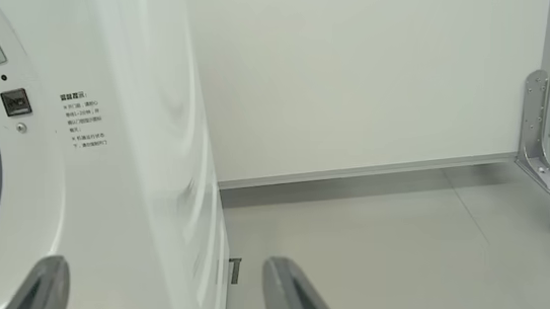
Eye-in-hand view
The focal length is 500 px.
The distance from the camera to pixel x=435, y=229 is 95.8 centimetres.
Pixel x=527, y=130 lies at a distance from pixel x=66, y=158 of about 89.7 centimetres.
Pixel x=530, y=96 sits 104.0 centimetres from the camera.
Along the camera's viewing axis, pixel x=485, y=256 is 86.4 centimetres out.
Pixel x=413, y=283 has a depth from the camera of 81.5 centimetres.
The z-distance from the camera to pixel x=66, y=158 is 39.3 centimetres.
